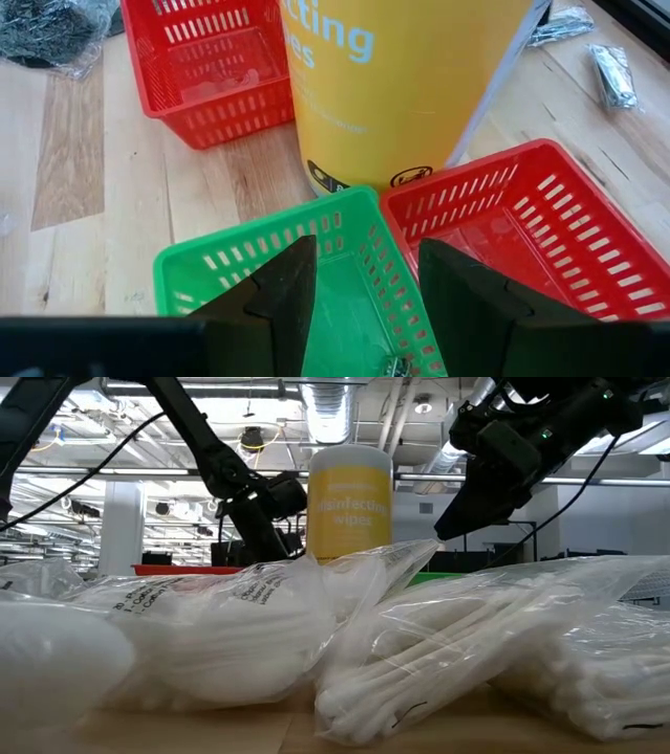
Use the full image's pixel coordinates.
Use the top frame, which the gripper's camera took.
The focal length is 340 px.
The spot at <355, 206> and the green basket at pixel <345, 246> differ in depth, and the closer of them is the spot at <355, 206>.
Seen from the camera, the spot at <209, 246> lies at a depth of 16.9 cm.
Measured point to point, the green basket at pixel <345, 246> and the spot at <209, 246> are 8.2 cm apart.
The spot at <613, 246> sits 17.4 cm from the camera.
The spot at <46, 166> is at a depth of 24.9 cm.
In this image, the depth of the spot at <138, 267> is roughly 21.3 cm.
